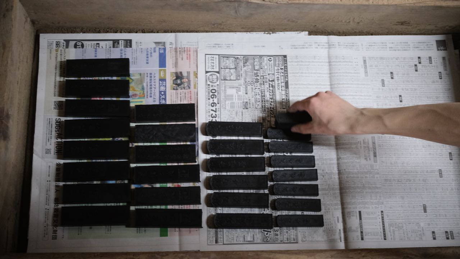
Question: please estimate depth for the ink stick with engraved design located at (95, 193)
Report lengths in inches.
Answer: 36.4

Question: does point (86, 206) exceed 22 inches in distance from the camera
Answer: yes

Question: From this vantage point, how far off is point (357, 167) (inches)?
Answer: 38.3

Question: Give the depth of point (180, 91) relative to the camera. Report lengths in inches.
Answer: 38.7

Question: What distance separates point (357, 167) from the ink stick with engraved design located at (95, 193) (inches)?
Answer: 25.0

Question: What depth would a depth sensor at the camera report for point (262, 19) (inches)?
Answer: 38.4

